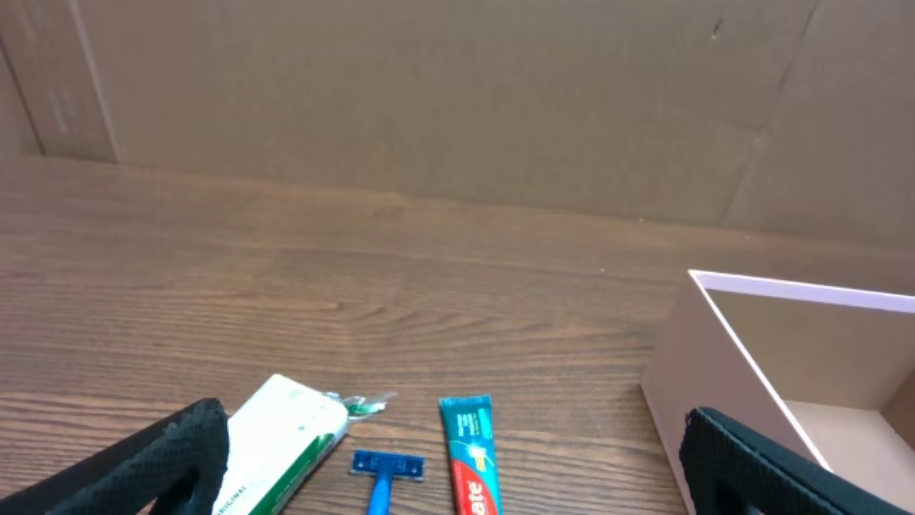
Does the blue razor lie left or right of the jaws? Use a full sentence.
To reach the blue razor, the hand has to go left.
Looking at the image, how far left or right of the fingertips is the toothpaste tube at (465, 412)? No need to be exact. Use a full sentence.
Centering the tool tip on the toothpaste tube at (465, 412) calls for a sideways translation of 4 millimeters to the right.
What's the range from the camera to the toothpaste tube at (465, 412)? No need to be exact. Use a full sentence.
From where the picture was taken, the toothpaste tube at (465, 412) is about 299 millimeters away.
Along the gripper's pointing direction, would the blue razor lie beyond a 170 millimeters advance? Reply YES or NO.
NO.
